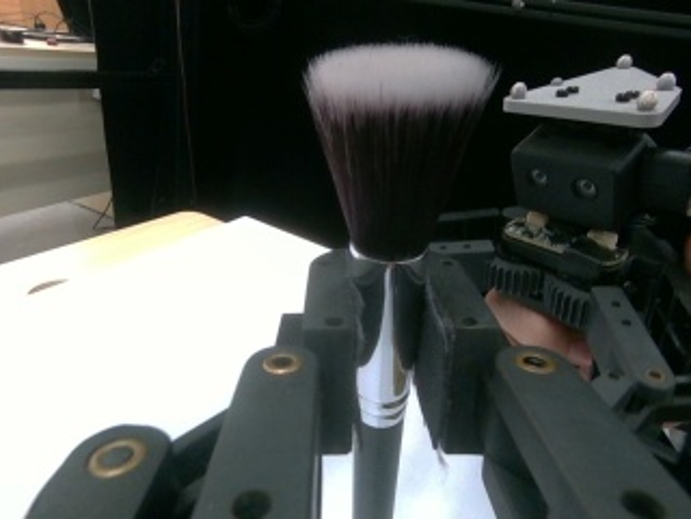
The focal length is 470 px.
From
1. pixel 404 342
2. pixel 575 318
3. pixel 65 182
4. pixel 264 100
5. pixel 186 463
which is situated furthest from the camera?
pixel 65 182

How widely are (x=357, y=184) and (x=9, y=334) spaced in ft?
1.231

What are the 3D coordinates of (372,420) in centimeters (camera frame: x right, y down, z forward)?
(0.6, 3.4, 9.8)

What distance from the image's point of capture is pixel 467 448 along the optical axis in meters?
0.081

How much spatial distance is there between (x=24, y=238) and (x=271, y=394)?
1989 millimetres

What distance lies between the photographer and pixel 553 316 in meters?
0.186

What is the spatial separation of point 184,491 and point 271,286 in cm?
41.5

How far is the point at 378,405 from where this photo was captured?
3.79 inches

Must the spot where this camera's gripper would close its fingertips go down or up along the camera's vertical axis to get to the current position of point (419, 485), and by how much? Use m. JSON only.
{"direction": "down", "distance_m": 0.130}

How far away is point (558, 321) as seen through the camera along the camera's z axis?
0.190 metres

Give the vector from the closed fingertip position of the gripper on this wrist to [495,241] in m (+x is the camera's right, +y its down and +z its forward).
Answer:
(0.059, -0.016, 0.095)

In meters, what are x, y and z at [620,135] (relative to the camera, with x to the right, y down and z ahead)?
(0.098, -0.044, 0.168)

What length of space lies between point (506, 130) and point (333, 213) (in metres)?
0.542

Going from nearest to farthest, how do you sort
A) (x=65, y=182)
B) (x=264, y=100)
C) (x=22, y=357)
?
1. (x=22, y=357)
2. (x=264, y=100)
3. (x=65, y=182)

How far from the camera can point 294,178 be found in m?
1.402

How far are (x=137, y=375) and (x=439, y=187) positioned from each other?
31.5 cm

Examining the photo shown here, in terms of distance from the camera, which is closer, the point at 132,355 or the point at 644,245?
the point at 644,245

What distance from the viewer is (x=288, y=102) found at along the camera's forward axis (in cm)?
132.8

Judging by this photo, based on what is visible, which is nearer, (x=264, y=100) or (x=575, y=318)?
(x=575, y=318)

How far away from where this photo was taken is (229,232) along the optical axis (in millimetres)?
573

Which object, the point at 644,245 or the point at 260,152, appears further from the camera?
the point at 260,152

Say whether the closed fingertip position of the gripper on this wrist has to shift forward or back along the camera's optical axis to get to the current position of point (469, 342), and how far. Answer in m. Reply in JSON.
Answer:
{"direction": "back", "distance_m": 0.040}

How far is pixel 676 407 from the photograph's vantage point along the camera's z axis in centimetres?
12.6

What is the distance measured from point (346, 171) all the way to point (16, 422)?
0.302 metres

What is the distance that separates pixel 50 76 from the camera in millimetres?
1043

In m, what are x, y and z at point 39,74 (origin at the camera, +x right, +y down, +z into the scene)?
(-0.679, -0.411, 1.020)

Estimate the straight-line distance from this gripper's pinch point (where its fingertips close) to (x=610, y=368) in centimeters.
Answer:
8.5
